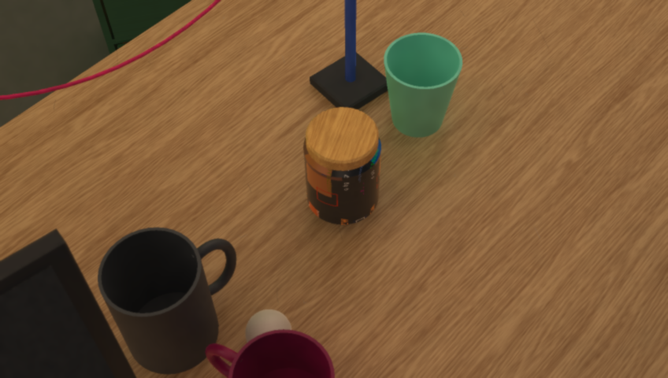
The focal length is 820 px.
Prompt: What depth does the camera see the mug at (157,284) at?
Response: Around 784 mm.

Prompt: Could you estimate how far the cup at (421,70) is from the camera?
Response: It's 916 mm away.

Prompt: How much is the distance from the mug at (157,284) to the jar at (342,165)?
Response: They're about 209 mm apart.

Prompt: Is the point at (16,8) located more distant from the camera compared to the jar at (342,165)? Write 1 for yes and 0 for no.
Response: 1

